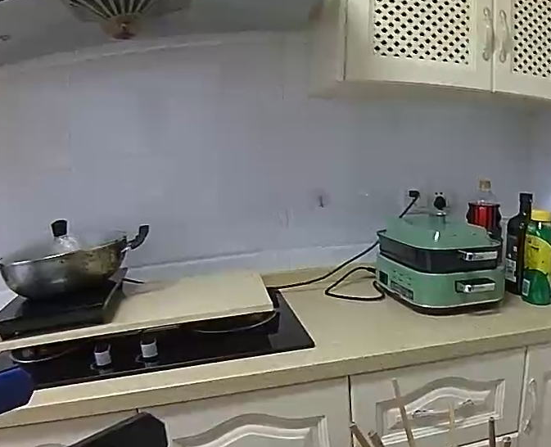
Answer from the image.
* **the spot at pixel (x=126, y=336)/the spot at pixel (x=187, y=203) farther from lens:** spot at pixel (x=187, y=203)
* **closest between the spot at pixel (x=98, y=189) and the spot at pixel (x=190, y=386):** spot at pixel (x=190, y=386)
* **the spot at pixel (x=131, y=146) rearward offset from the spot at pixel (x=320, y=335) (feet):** 1.1
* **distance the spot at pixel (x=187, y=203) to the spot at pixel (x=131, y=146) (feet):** 0.7
